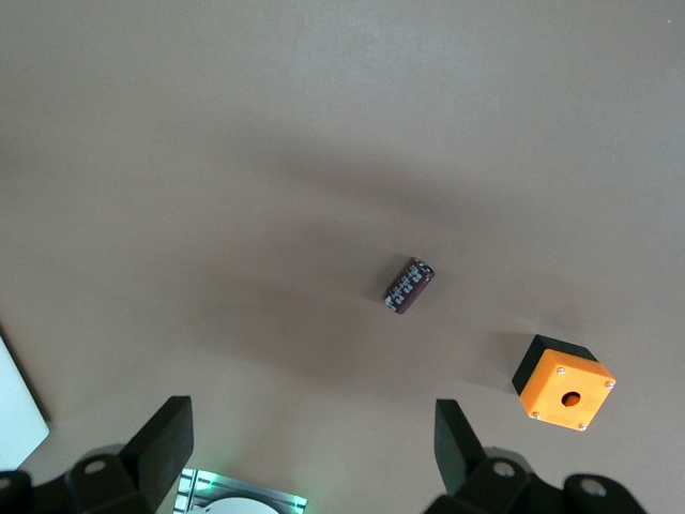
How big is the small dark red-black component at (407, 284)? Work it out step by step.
Actual size ≈ 6.4 cm
Opposite edges: (390, 307), (425, 263)
Apparent size = sqrt((425 - 390)^2 + (307 - 263)^2) = 56 px
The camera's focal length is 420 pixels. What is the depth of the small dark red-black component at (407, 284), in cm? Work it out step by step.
Depth = focal length * actual size / apparent size = 420 * 6.4 / 56 = 48.0 cm
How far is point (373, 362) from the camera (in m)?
0.536
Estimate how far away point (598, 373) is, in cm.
45.8
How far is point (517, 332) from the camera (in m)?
0.509
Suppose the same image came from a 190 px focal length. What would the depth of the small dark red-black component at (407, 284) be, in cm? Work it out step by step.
Depth = focal length * actual size / apparent size = 190 * 6.4 / 56 = 21.7 cm
